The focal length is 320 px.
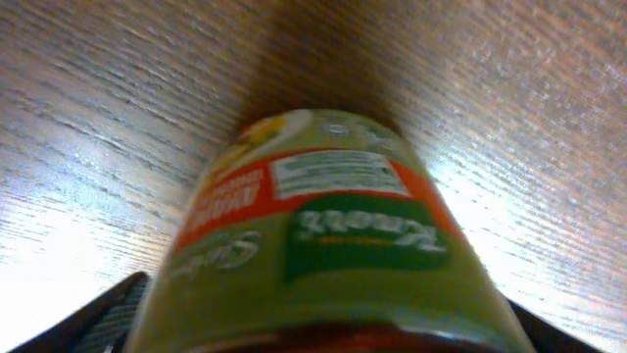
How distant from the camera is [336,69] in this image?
7.4 cm

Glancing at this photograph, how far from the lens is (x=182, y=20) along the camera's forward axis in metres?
0.067

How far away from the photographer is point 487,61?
0.074 m

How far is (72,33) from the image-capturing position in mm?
68

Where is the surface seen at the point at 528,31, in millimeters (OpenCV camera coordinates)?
(48, -33, 71)

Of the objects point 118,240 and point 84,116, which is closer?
point 84,116

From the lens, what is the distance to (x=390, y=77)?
76 millimetres

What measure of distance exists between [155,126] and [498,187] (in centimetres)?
9.9

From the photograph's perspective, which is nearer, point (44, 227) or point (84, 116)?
point (84, 116)

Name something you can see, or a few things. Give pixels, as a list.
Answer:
- green jar (323,244)

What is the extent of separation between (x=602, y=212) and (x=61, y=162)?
16.5 cm

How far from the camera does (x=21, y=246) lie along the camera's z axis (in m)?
0.103

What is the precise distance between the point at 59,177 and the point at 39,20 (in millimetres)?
42

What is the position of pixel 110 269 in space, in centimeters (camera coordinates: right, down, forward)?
(-7.2, 3.2, 11.1)

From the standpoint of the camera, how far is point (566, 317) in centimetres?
13.8

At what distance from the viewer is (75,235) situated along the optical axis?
0.332ft
